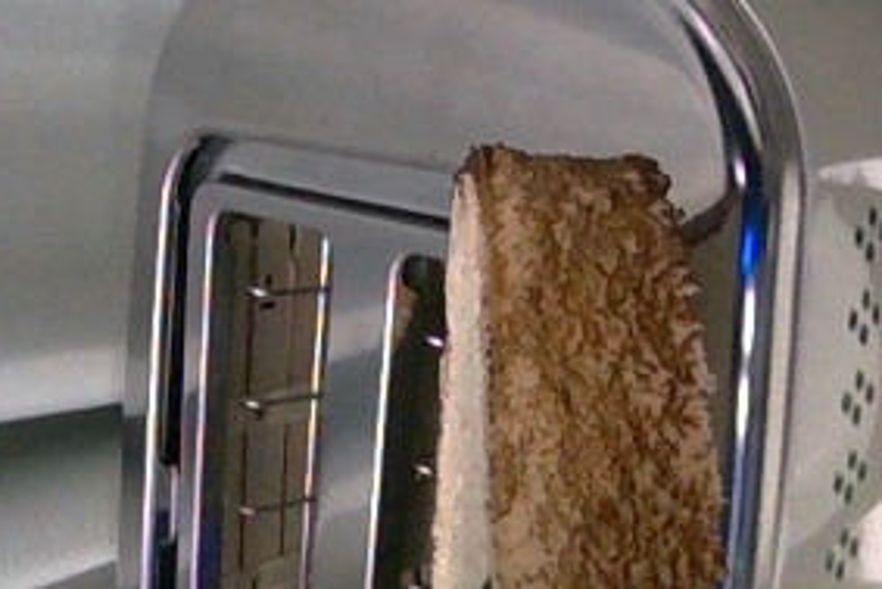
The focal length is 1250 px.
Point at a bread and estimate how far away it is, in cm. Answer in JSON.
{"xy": [575, 375], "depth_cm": 8.8}
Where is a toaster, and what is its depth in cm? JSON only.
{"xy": [864, 148], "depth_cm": 19.7}
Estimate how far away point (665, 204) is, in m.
0.097
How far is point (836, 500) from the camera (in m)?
0.200
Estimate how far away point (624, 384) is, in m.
0.089
